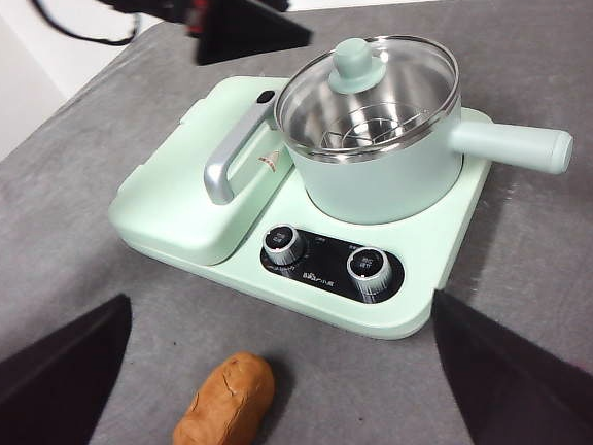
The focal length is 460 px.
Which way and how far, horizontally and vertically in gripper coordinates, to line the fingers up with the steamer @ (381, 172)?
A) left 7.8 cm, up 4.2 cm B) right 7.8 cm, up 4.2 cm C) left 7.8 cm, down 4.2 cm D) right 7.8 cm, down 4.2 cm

D)

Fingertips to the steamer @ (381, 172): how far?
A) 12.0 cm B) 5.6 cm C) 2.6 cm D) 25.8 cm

D)

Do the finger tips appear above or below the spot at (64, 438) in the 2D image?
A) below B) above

B)

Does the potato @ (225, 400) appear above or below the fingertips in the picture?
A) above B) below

B)

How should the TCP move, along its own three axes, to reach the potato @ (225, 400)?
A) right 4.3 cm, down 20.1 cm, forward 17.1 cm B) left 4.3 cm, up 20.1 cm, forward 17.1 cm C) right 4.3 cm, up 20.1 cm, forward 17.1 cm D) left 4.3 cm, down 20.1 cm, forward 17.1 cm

D)

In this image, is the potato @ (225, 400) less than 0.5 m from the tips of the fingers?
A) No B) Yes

B)

